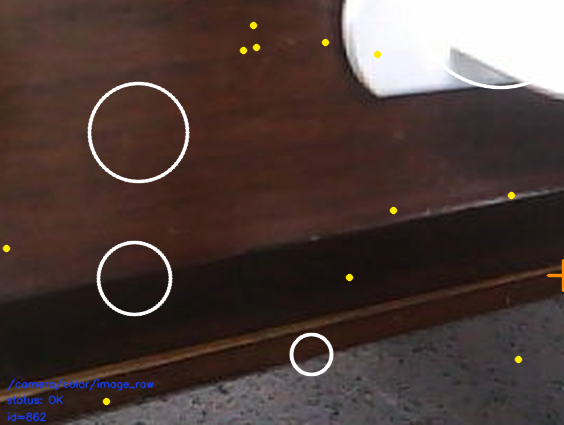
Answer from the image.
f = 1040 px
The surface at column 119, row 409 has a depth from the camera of 0.322 m.
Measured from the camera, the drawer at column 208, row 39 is 0.152 m away.
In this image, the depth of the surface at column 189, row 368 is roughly 0.327 m.
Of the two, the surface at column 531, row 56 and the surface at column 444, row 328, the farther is the surface at column 444, row 328.
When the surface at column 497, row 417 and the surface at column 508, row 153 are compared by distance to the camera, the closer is the surface at column 508, row 153.
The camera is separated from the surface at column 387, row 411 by 0.335 m.
